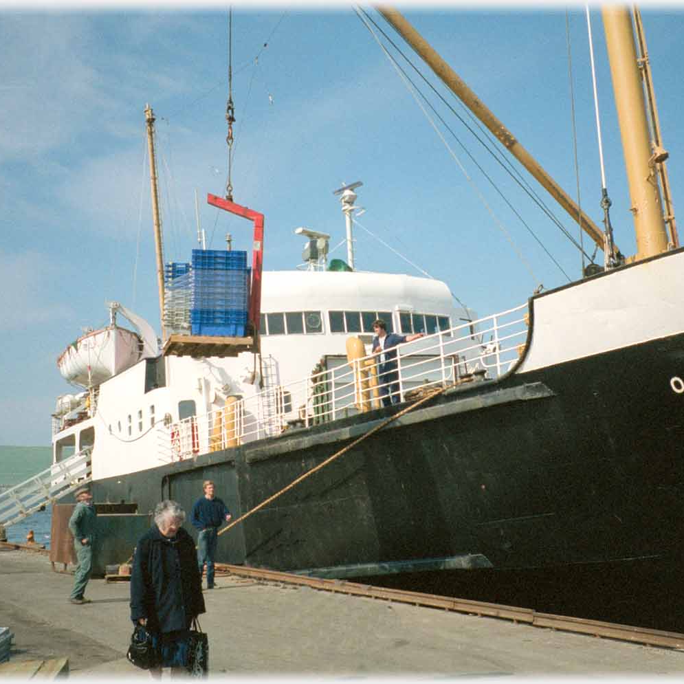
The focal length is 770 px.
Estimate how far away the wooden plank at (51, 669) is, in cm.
505.5
